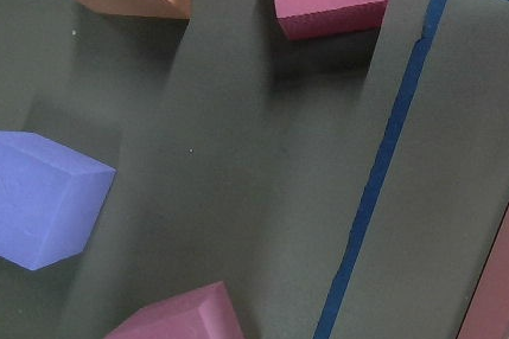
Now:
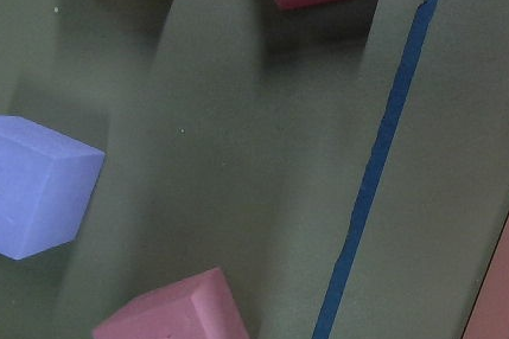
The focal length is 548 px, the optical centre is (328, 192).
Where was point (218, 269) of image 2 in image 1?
[222, 283]
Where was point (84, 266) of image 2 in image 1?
[91, 277]
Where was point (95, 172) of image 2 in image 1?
[106, 188]
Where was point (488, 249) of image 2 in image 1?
[477, 268]
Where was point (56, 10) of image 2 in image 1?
[74, 33]
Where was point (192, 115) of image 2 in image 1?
[201, 136]
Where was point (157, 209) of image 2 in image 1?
[164, 224]
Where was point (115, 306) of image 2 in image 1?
[120, 317]
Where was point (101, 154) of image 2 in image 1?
[112, 171]
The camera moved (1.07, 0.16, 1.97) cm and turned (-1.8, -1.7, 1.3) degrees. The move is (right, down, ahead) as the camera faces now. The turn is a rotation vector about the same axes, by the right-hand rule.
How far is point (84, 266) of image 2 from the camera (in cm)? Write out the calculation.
In image 1: (91, 277)
Lens distortion: small
Without the rotation = (91, 277) rotated by (1.8, 1.7, -1.3) degrees = (113, 264)
Shift in x = 113 - 84 = 29 px
Pixels from centre = 113 - 328 = -215 px
Depth = (focal length * move right - pixels from centre * move ahead) / shift = (548 * 1.07 - (-215) * 1.97) / 29 = (586.36 - (-423.55)) / 29 = 1009.91 / 29 = 34.8 cm
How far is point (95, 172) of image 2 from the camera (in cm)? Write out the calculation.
In image 1: (106, 188)
Lens distortion: small
Without the rotation = (106, 188) rotated by (1.8, 1.7, -1.3) degrees = (124, 176)
Shift in x = 124 - 95 = 29 px
Pixels from centre = 124 - 328 = -204 px
Depth = (focal length * move right - pixels from centre * move ahead) / shift = (548 * 1.07 - (-204) * 1.97) / 29 = (586.36 - (-401.88)) / 29 = 988.24 / 29 = 34.1 cm
